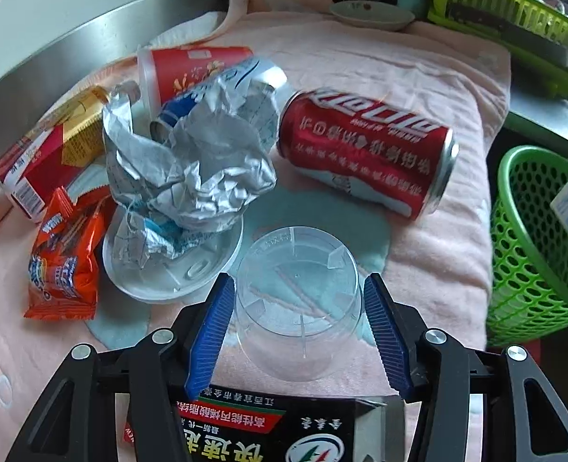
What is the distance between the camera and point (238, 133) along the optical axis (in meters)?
0.15

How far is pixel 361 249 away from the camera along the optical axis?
180 millimetres

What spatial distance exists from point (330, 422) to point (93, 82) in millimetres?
448

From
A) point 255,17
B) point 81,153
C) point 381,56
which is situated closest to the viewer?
point 81,153

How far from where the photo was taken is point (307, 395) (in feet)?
0.43

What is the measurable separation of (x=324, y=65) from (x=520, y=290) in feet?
1.21

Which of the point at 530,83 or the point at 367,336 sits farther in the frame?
the point at 530,83

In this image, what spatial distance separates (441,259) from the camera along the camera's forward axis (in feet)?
0.55

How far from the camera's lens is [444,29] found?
0.39 meters

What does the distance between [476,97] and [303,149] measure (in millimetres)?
302

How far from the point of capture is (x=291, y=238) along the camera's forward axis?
0.11 meters

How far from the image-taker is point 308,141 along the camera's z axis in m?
0.17

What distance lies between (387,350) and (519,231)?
0.24 metres

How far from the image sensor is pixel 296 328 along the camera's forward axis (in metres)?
0.09

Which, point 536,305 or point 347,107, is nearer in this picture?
point 347,107

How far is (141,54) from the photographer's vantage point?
0.669 feet

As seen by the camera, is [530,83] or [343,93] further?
[530,83]

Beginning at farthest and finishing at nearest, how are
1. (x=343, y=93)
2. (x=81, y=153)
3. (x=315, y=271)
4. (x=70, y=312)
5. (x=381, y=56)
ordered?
(x=381, y=56) > (x=81, y=153) > (x=343, y=93) > (x=70, y=312) > (x=315, y=271)

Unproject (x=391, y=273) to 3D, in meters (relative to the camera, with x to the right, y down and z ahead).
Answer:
(0.065, 0.027, 0.168)

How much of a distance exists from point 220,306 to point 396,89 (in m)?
0.31

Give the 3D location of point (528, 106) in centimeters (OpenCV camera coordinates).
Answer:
(38.7, -18.7, 30.8)

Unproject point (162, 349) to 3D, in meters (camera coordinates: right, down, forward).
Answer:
(-0.034, 0.033, 0.071)

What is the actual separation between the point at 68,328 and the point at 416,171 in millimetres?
238
